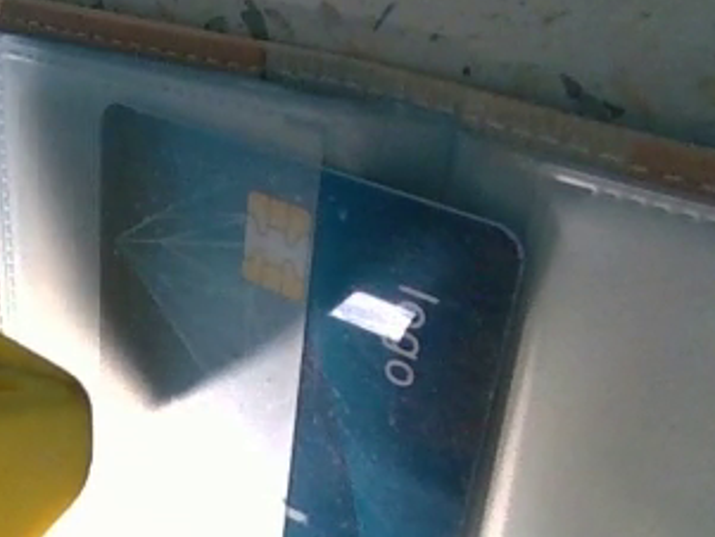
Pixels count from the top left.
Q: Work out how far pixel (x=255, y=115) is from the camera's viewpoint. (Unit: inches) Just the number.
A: 4.1
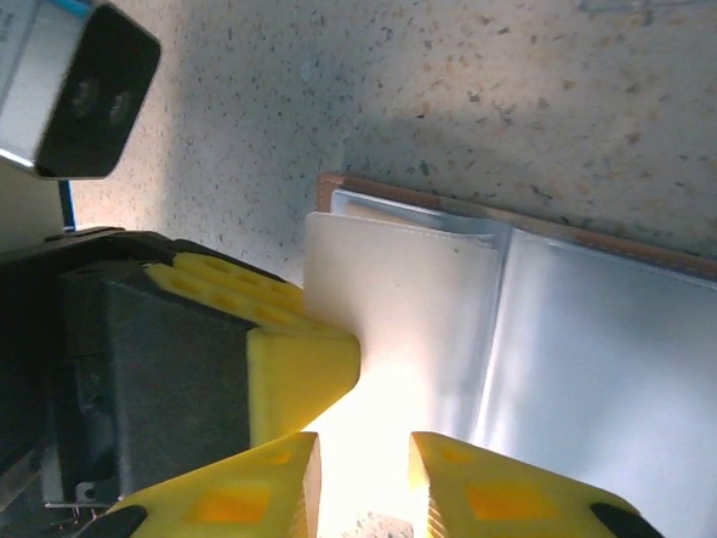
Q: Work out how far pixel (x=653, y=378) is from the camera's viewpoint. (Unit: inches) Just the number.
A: 4.0
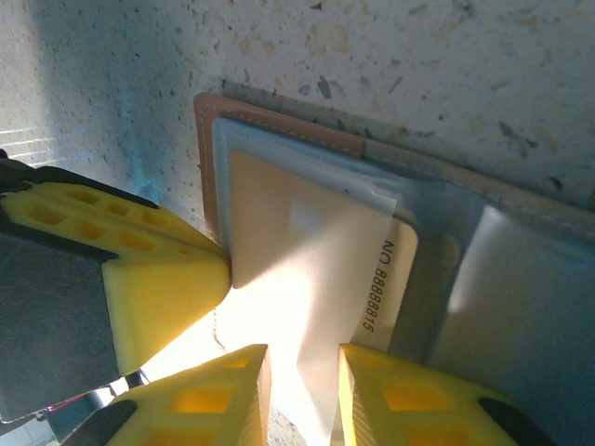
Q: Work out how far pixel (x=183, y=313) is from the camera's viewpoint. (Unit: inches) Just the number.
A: 4.2
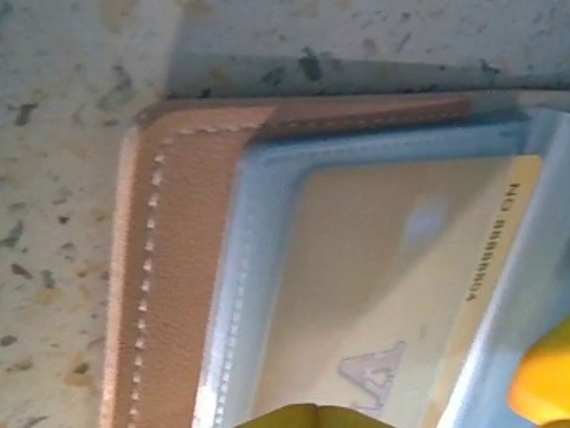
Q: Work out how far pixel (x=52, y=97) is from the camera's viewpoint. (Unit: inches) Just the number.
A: 2.6
